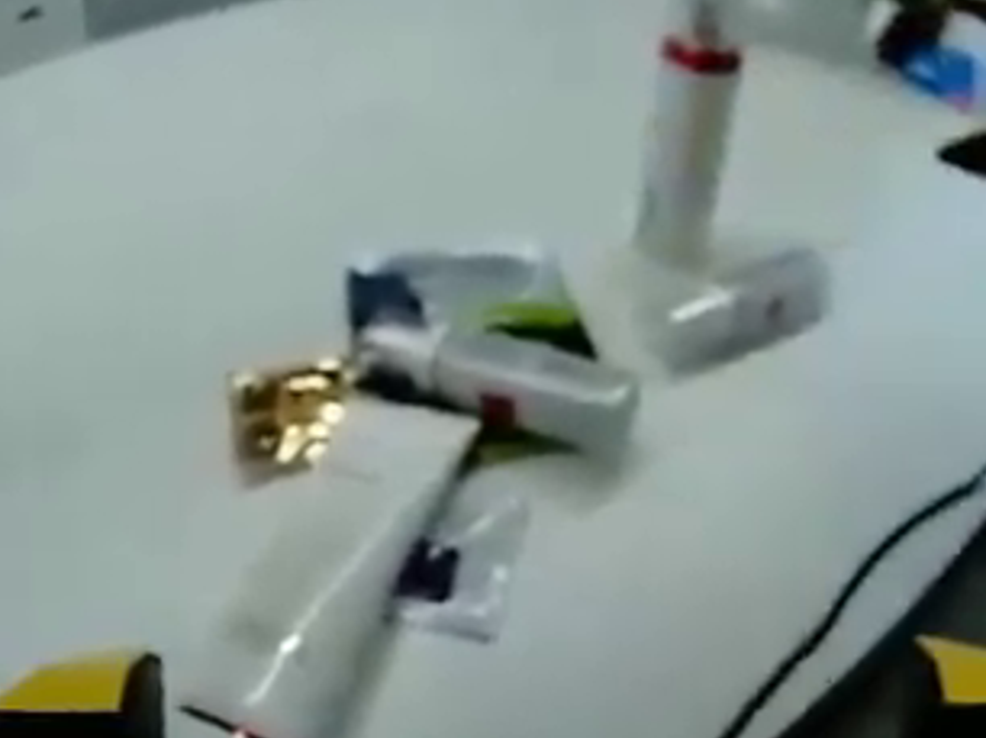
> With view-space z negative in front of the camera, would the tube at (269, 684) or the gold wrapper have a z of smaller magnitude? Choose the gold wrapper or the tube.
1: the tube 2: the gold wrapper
1
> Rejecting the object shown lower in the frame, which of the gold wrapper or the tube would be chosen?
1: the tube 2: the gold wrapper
2
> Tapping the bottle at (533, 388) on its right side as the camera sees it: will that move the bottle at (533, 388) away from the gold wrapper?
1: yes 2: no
2
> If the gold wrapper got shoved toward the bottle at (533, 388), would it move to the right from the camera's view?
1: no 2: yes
2
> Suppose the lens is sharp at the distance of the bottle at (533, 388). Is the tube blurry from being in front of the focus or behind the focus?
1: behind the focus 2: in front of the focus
2
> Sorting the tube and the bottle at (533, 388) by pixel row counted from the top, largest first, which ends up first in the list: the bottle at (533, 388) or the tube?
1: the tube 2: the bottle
1
